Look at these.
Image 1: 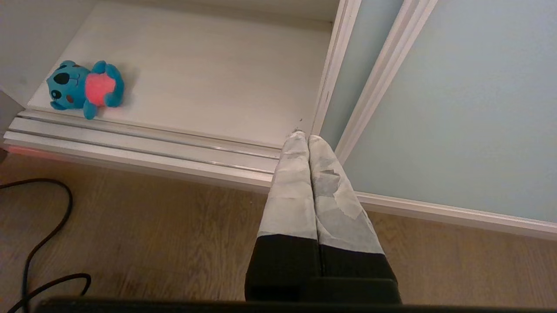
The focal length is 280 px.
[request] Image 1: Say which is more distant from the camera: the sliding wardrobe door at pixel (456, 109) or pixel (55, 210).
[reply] It would be pixel (55, 210).
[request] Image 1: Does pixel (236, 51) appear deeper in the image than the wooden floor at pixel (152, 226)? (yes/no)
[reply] yes
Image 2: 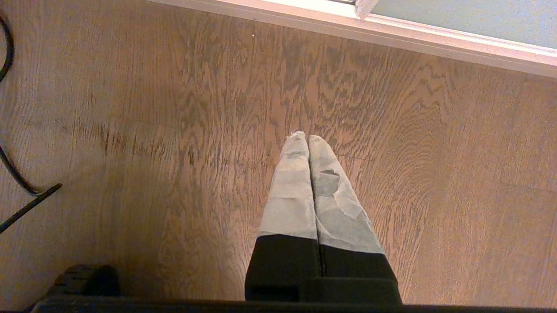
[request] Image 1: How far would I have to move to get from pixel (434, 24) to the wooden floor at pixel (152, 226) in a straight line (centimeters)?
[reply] 71.0 centimetres
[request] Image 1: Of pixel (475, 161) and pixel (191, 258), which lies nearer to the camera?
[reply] The closer one is pixel (475, 161).
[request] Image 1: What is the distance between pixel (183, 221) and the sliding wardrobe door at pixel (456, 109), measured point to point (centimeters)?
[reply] It's about 63.4 centimetres.
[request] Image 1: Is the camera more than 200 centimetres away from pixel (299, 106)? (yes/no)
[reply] no
